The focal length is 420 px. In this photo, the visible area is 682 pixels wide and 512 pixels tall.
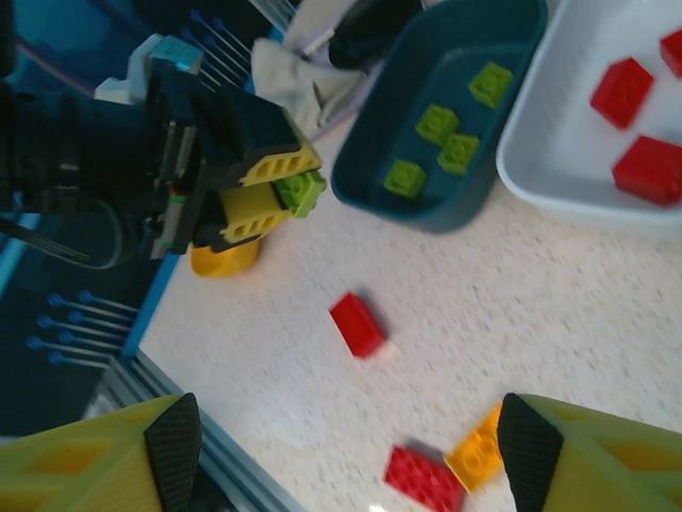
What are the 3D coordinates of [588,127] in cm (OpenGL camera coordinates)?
(21.4, 11.5, -35.9)

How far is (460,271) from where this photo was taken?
0.389m

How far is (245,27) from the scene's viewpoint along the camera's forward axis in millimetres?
799

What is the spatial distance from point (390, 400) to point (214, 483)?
0.254 m

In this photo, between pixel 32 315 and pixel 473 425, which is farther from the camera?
pixel 32 315

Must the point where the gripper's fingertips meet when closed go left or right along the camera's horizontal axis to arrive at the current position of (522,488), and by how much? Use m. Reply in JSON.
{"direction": "right", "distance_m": 0.034}

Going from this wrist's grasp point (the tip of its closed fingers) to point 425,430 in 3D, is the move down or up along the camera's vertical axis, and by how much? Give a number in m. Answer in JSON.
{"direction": "down", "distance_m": 0.111}

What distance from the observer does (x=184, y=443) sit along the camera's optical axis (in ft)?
0.279

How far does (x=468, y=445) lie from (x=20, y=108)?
0.337 m

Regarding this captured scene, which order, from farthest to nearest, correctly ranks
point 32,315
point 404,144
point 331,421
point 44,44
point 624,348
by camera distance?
point 32,315 → point 44,44 → point 404,144 → point 331,421 → point 624,348

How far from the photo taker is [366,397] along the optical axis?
404mm

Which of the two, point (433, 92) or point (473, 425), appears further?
point (433, 92)

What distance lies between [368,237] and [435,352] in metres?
0.157

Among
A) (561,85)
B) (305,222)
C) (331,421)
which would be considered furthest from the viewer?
(305,222)

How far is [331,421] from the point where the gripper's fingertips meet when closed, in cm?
34.9

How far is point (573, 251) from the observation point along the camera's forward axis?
0.334 meters

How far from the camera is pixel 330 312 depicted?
438 millimetres

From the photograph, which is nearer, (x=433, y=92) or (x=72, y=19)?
(x=433, y=92)

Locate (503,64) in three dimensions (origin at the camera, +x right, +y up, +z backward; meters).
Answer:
(0.170, 0.206, -0.436)

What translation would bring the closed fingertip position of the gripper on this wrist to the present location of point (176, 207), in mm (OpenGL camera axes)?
(-84, 61, -114)

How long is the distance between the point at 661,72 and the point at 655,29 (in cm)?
4.5

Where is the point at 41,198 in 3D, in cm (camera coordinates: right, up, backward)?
(-13.1, 2.7, -18.0)

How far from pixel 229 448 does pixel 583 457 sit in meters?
0.502

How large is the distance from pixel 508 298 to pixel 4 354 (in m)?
0.729

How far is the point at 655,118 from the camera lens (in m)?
0.328

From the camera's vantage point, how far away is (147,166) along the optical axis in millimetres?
196

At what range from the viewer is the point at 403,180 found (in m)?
0.444
